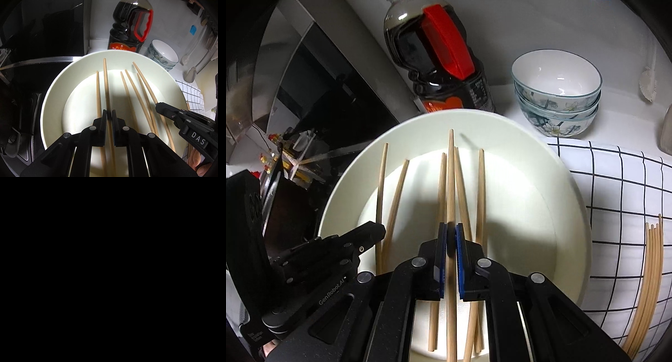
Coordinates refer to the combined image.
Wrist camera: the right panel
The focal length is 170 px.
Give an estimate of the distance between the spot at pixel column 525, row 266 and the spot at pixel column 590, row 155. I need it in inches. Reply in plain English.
Taking depth into account, the spot at pixel column 525, row 266 and the spot at pixel column 590, row 155 are 6.0 inches apart.
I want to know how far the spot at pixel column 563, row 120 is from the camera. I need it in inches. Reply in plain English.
Along the camera's viewing axis, the spot at pixel column 563, row 120 is 5.8 inches out.
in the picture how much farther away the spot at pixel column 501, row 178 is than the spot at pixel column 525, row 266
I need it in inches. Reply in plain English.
Relative to the spot at pixel column 525, row 266, the spot at pixel column 501, row 178 is further back by 1.8 inches.
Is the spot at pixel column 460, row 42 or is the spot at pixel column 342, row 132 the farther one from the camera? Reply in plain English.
Seen from the camera, of the spot at pixel column 460, row 42 and the spot at pixel column 342, row 132 the further one is the spot at pixel column 342, row 132.
